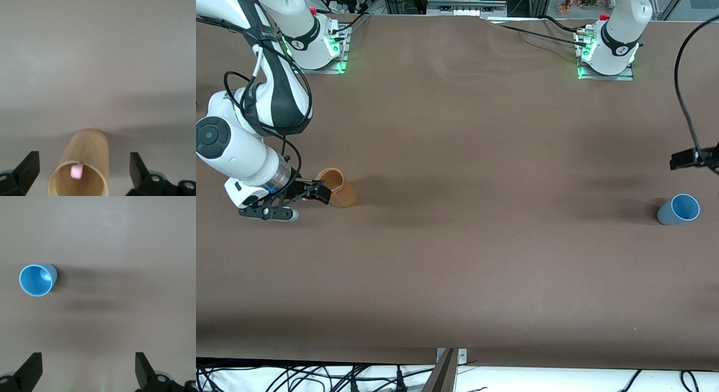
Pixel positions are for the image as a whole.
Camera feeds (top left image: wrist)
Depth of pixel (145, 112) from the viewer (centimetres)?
30.7 cm

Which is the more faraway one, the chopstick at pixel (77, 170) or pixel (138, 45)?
pixel (138, 45)

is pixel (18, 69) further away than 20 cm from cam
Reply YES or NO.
YES

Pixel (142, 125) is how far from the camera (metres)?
0.311 m

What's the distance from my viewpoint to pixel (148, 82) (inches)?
11.7 in

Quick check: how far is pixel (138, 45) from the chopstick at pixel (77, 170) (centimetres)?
23.1 cm

